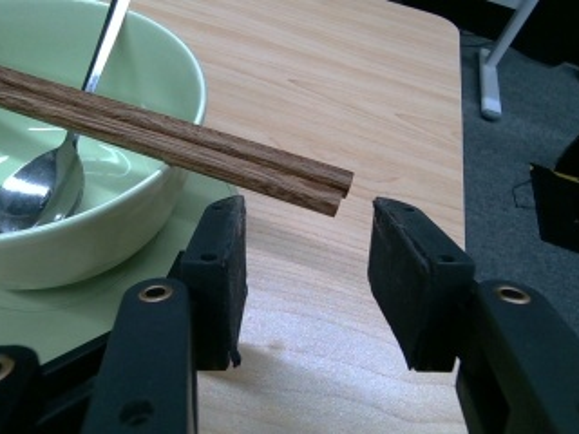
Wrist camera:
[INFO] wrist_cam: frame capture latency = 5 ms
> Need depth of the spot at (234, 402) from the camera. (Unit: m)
0.141 meters from the camera.
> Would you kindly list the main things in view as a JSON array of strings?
["bowl", "plate", "spoon", "chopsticks", "table", "gripper fingers", "floor"]
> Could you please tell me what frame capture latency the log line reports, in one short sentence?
The log line reports a frame capture latency of 5 ms.
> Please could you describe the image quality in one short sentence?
The image is somewhat grainy and soft, though the main objects are still easy to make out.
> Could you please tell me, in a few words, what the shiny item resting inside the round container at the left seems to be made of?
Polished metal
